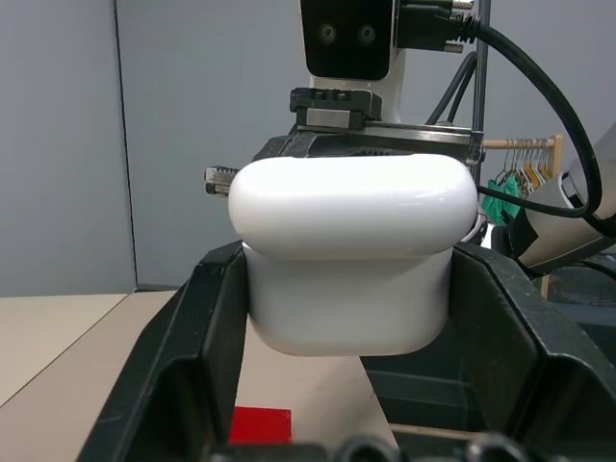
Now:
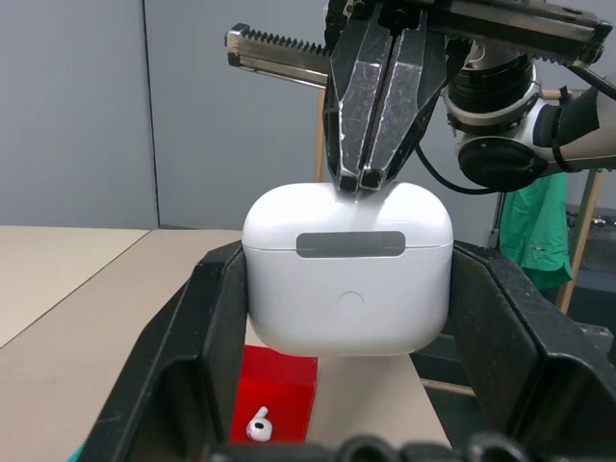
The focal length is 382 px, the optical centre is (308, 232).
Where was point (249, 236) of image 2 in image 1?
moved
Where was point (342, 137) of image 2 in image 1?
moved
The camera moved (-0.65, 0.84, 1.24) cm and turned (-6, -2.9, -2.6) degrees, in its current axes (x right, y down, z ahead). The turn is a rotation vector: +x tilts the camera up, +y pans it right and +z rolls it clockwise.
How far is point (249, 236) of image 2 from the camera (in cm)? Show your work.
In image 1: it moved, so can't triangulate
Depth by eye: about 9.1 cm
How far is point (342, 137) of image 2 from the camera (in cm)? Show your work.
In image 1: it moved, so can't triangulate
Depth by eye: about 8.9 cm
